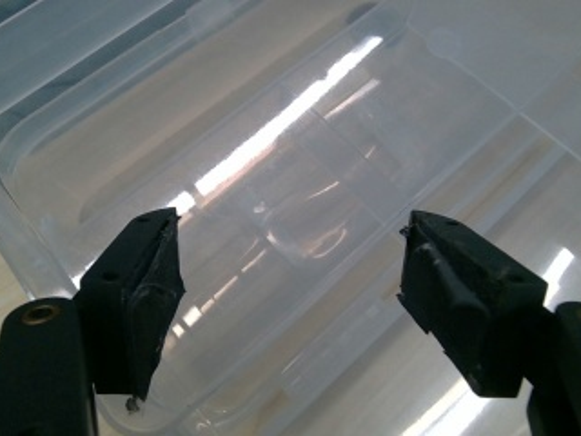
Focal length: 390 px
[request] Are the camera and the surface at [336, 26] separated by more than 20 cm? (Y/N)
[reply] Y
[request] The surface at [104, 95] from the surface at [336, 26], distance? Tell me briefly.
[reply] The distance is about 19.6 cm.
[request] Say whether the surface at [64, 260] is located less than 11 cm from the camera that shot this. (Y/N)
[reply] N
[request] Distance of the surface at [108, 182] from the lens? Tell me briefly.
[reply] 26.7 cm from the camera.
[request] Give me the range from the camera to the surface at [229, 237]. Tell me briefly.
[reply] Looks like 26.4 cm.
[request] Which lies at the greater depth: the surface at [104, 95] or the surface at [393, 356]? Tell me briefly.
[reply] The surface at [104, 95] sits farther back.
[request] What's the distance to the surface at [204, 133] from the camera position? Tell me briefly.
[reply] Around 28.6 cm.
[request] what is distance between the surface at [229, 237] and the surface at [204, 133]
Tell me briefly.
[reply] I'd say 8.2 cm.
